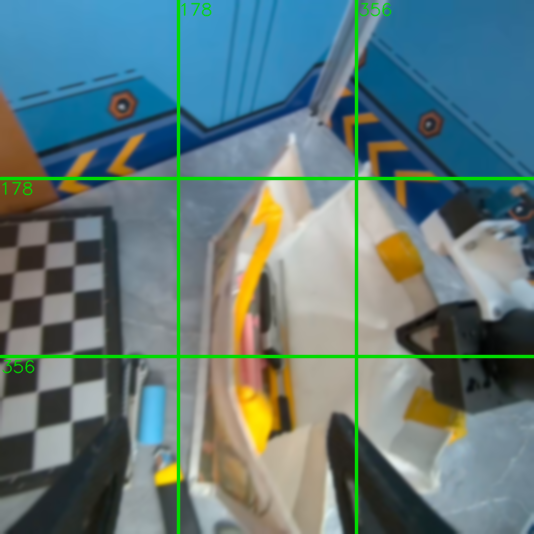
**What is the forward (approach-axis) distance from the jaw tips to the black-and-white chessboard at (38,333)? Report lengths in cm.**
22.0 cm

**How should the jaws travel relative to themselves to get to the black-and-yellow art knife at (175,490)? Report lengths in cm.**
left by 6.5 cm, then down by 28.2 cm, then forward by 13.1 cm

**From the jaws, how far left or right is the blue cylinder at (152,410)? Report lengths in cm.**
left by 9.3 cm

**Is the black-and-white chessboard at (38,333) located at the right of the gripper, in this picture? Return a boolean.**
false

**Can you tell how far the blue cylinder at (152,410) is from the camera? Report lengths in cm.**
35.0 cm

